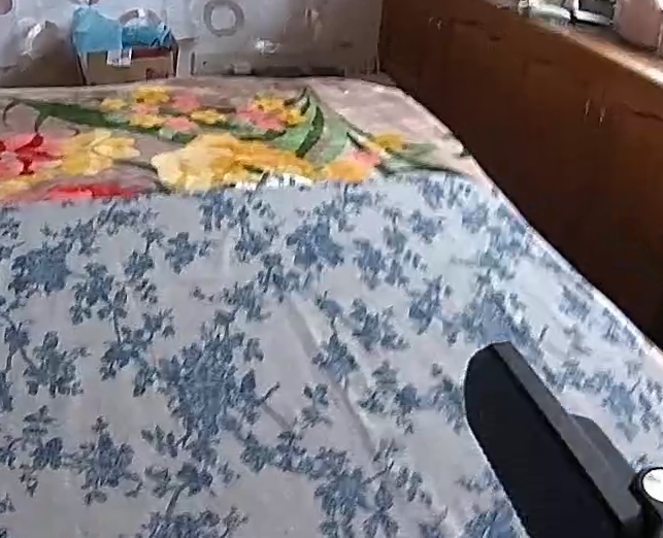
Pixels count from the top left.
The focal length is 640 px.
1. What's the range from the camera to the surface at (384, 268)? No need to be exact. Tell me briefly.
That's 56 centimetres.
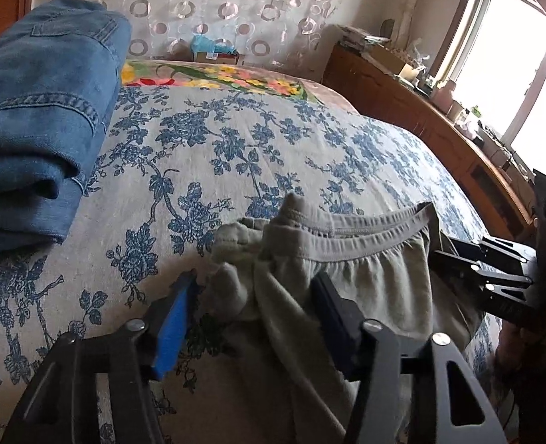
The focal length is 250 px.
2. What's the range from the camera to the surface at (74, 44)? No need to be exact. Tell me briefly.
That's 9 centimetres.
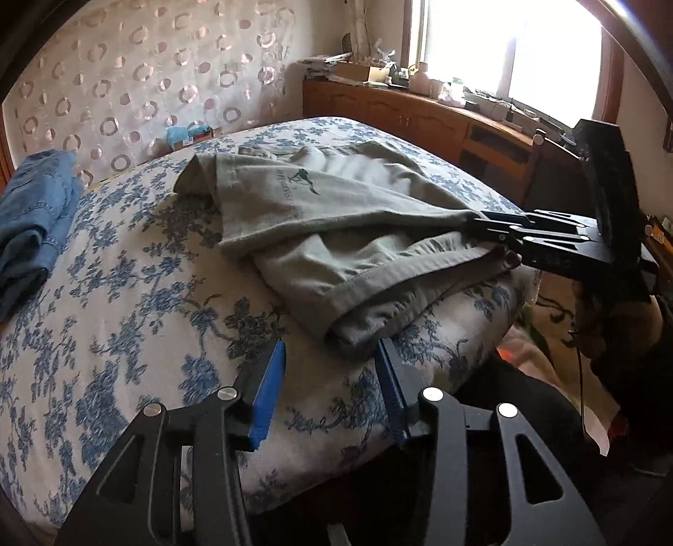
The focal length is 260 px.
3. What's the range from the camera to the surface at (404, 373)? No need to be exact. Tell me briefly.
That's 9 centimetres.
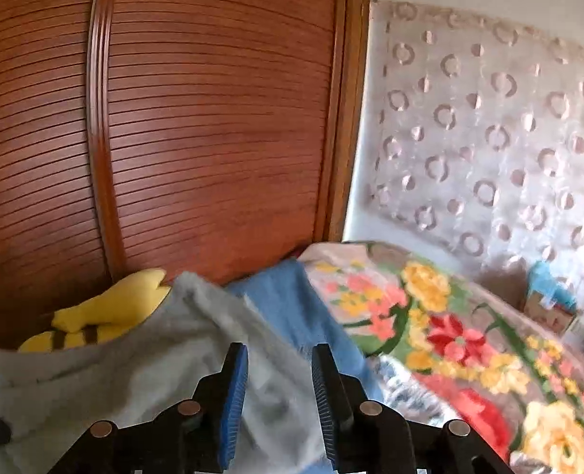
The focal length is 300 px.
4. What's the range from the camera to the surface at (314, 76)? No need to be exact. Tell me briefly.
That's 92 centimetres.
